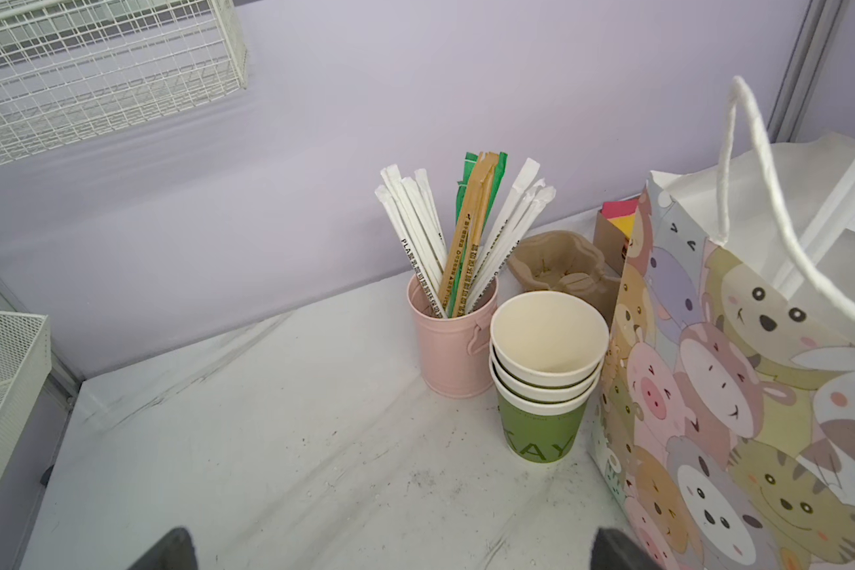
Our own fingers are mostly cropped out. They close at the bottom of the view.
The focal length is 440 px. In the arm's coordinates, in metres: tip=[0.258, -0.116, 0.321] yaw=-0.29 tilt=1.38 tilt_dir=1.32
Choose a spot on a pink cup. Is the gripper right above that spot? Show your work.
Pink cup: at (451, 346)
Going straight down, the gripper lands: below the image
Offset right in the image ≈ 0.022 m
Offset up in the image ≈ 0.282 m
Image right, in the arm's axes = (cos(yaw), sin(yaw)) = (cos(-0.29), sin(-0.29)) = (0.958, -0.286)
Image up, in the arm's axes = (-sin(yaw), cos(yaw)) = (0.286, 0.958)
Move = offset right × image right + offset up × image up = 0.022 × (0.958, -0.286) + 0.282 × (0.286, 0.958) = (0.102, 0.264) m
Target = tip + move = (0.258, -0.116) + (0.102, 0.264) = (0.360, 0.148) m
Distance to move = √(0.102² + 0.264²) = 0.283 m
Lined up (within 0.02 m)? 0.283 ≥ 0.02, so no
